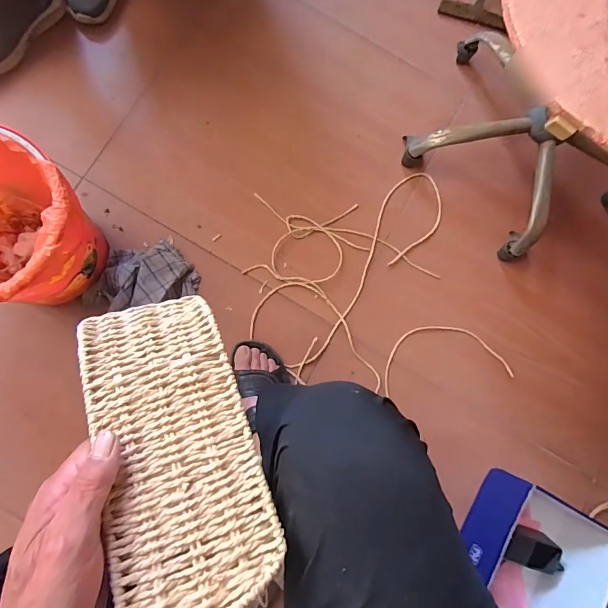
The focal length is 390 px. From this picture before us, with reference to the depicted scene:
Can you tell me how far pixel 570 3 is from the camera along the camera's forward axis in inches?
18.37

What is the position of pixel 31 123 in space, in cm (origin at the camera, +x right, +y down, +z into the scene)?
(-56.8, -37.6, 73.5)

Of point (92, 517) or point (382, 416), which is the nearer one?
point (92, 517)

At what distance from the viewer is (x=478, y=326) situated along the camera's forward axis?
82.8cm

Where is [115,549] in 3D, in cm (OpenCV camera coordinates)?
(-12.6, 16.1, 24.6)

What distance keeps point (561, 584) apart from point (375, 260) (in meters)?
0.674

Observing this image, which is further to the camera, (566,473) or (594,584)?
(566,473)

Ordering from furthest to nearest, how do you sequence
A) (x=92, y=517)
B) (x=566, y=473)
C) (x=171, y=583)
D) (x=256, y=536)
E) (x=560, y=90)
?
(x=566, y=473) → (x=560, y=90) → (x=256, y=536) → (x=171, y=583) → (x=92, y=517)

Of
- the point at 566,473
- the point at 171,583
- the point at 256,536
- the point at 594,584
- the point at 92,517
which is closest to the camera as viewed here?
the point at 92,517

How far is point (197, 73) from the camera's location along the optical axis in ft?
2.557

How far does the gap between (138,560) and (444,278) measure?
29.13 inches

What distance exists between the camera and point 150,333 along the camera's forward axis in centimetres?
33.4

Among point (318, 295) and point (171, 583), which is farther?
point (318, 295)

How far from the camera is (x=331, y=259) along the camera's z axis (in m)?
0.792

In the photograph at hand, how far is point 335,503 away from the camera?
0.878 ft

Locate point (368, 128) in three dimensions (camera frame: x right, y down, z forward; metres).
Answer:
(0.132, -0.380, 0.843)

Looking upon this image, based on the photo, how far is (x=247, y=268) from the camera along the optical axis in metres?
0.770

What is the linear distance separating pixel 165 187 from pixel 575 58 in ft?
2.155

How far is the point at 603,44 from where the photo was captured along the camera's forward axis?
0.465 meters

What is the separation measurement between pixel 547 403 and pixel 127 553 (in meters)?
0.849

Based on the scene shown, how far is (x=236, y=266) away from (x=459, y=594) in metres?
0.606

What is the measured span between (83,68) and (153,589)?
0.942m

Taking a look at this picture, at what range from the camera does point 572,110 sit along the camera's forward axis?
46.1 centimetres
